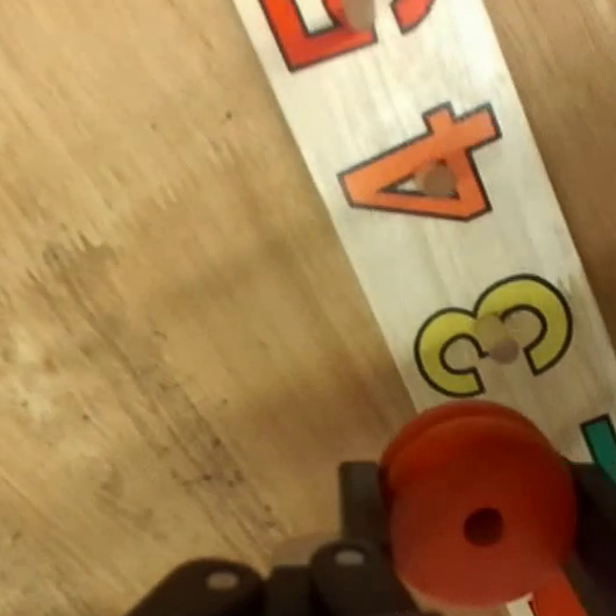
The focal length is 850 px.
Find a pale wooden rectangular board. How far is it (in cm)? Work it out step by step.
Position in the image: (473, 243)
Opposite edges: (365, 292), (558, 207)
Apparent size = sqrt((558 - 365)^2 + (292 - 207)^2) = 211 px
Actual size ≈ 5.5 cm
Distance = focal length * actual size / apparent size = 850 * 5.5 / 211 = 22.2 cm
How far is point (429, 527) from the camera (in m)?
0.15
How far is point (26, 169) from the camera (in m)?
0.23
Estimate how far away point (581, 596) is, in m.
0.16
